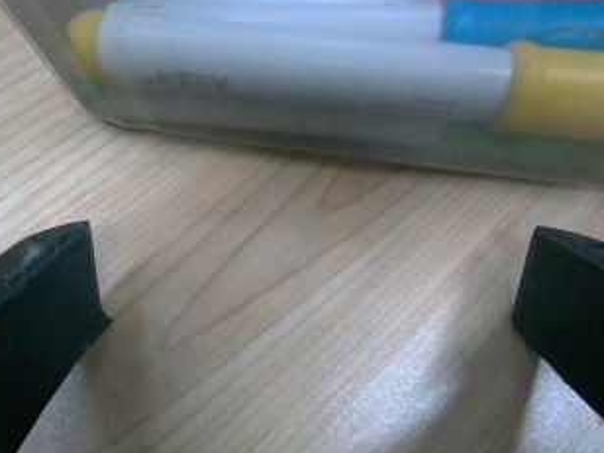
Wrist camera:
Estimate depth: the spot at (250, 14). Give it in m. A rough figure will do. 0.09 m.
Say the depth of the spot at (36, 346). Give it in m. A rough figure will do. 0.06 m.
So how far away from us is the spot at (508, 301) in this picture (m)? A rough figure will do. 0.10 m.
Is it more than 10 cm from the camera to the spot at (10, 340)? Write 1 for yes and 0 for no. 0
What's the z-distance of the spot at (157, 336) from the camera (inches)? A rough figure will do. 4 in.
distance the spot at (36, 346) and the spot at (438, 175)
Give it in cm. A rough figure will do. 10 cm.
